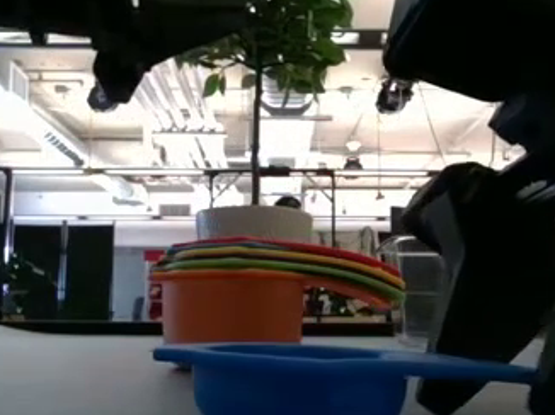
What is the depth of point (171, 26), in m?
0.405
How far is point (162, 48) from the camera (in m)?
0.401
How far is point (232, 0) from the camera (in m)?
0.383
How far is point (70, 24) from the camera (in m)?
0.371
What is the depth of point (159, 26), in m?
0.404
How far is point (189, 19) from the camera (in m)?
0.407
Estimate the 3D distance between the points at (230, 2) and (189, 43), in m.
0.044
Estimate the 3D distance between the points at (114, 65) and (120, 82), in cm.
1.3
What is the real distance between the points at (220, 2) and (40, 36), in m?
0.127
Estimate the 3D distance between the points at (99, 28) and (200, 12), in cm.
6.8
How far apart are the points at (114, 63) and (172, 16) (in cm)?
8.4
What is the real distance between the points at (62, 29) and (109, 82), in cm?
7.1
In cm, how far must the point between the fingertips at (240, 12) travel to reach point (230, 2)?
2.0
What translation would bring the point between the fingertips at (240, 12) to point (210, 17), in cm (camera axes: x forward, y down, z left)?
0.7, 0.1, 2.3
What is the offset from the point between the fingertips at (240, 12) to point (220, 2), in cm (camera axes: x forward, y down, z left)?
-2.3, 0.3, 1.2
